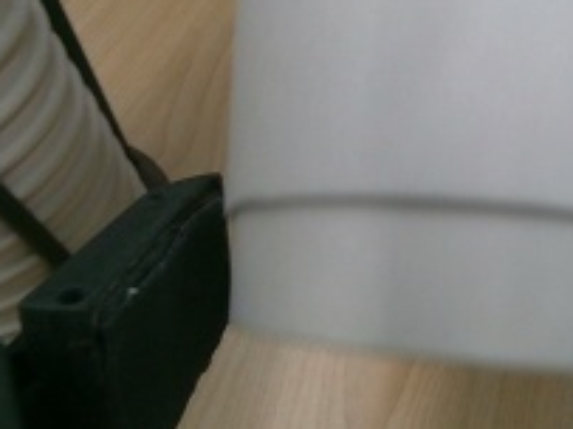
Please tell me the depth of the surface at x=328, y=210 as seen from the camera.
From the viewpoint of this photo, the surface at x=328, y=210 is 7.8 cm away.
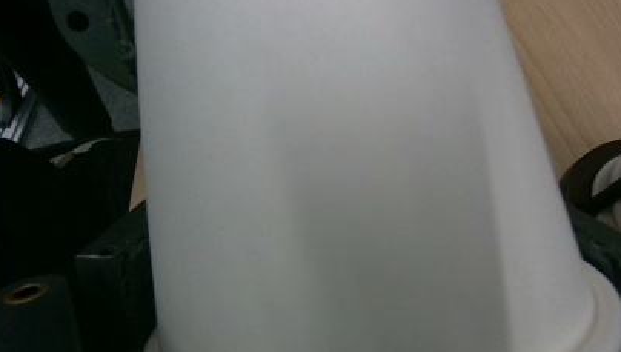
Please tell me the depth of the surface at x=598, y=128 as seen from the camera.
From the viewpoint of this photo, the surface at x=598, y=128 is 19.1 cm away.
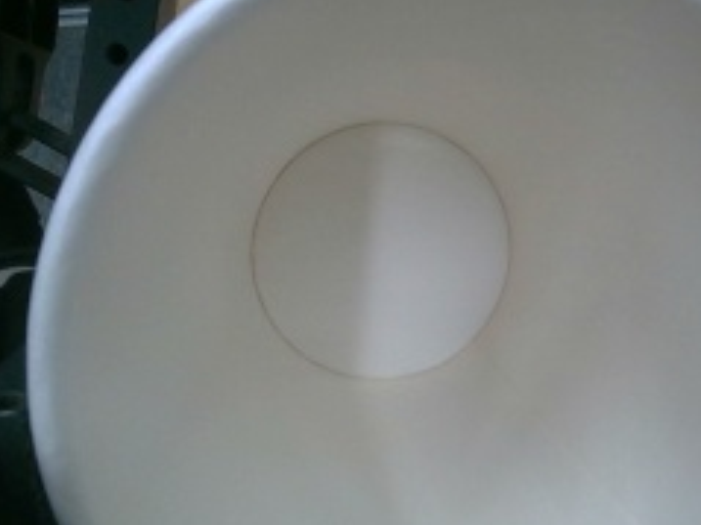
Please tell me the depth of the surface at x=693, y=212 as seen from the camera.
From the viewpoint of this photo, the surface at x=693, y=212 is 7.3 cm away.
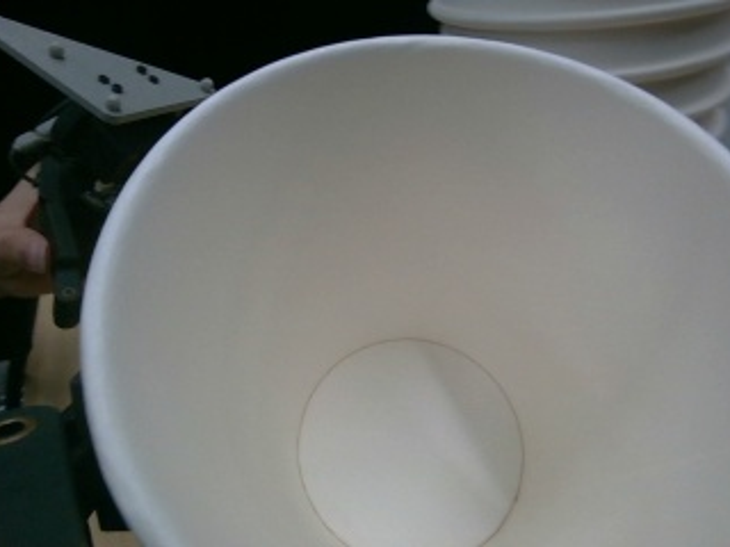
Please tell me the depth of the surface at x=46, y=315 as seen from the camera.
From the viewpoint of this photo, the surface at x=46, y=315 is 44.7 cm away.
